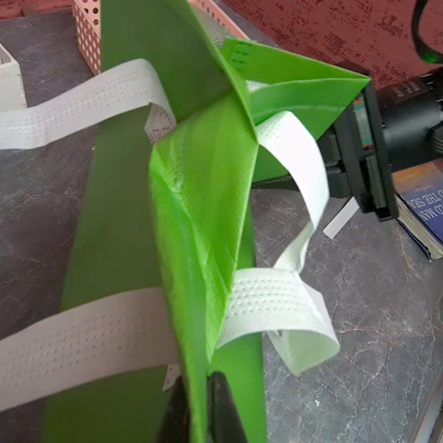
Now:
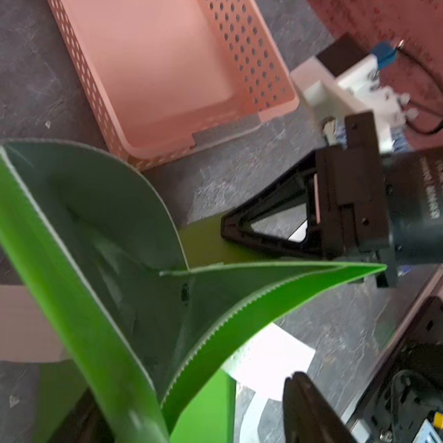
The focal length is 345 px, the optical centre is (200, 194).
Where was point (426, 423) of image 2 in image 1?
out of view
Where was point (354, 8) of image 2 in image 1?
[338, 58]
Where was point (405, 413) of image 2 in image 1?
out of view
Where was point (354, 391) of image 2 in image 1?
[436, 378]
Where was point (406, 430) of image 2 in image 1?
out of view
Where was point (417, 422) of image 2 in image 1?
out of view
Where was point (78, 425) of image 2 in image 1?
on the gripper
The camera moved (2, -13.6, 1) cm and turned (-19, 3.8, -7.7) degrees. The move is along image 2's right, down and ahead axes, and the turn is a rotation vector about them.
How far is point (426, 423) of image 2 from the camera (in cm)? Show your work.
In image 1: out of view, so can't triangulate
Depth by eye ≈ 41.8 cm
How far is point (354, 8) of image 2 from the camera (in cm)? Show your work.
In image 1: (338, 58)
Lens distortion: small, but non-square pixels can throw off triangulation
Depth by eye ≈ 58.0 cm
